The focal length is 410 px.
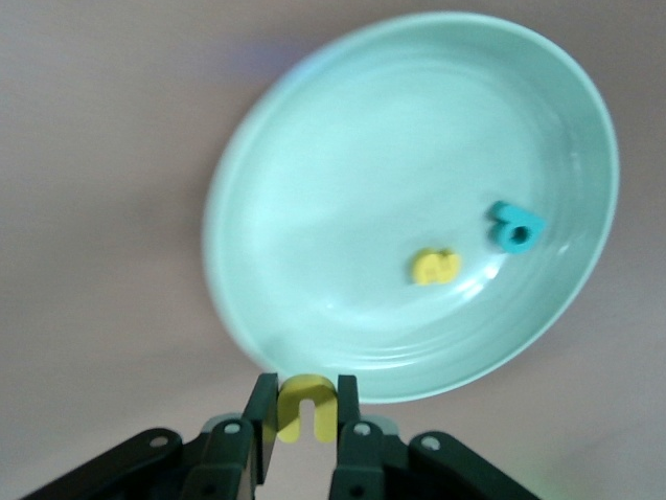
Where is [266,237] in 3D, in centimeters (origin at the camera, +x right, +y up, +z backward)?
(-3.2, 0.6, -19.6)

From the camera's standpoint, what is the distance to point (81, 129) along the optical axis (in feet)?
0.547

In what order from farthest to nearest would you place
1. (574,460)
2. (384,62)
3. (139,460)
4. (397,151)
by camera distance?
1. (574,460)
2. (397,151)
3. (384,62)
4. (139,460)

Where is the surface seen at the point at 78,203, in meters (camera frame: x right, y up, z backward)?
(-0.113, 0.021, -0.180)

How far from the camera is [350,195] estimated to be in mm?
196

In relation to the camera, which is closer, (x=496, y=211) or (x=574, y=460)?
(x=496, y=211)

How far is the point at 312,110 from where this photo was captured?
0.170 metres

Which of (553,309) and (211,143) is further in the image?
(553,309)

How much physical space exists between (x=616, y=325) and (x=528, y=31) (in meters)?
0.224

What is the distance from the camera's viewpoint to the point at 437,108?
183mm

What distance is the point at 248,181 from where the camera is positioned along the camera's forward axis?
0.175 m

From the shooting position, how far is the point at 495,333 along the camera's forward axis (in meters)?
0.242

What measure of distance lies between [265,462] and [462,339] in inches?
5.99

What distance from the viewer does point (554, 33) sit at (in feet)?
0.596

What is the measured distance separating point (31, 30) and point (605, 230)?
10.46 inches

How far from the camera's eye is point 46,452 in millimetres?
242

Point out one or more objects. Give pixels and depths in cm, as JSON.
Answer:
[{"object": "green plate", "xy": [366, 177], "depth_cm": 19.3}]

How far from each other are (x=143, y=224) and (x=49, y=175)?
0.137 feet
